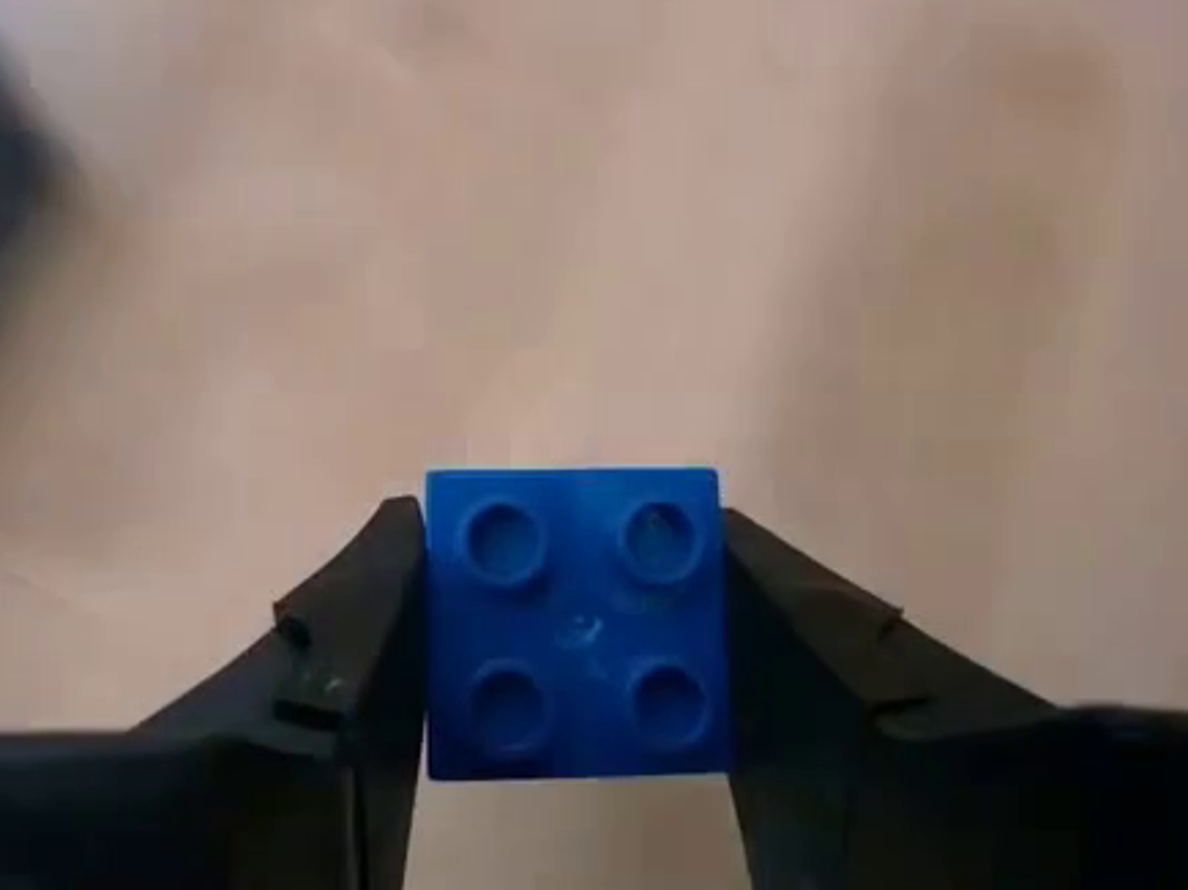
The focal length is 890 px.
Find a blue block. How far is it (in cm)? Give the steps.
Location: (572, 577)
Opposite edges: (578, 470), (578, 776)
Span in the image = 776 - 470 = 306 px
True span ~ 3.0 cm
Depth = focal length * true span / span in the image = 890 * 3.0 / 306 = 8.7 cm
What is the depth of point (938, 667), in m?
0.07
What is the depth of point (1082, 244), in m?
0.17
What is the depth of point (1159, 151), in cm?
17.6
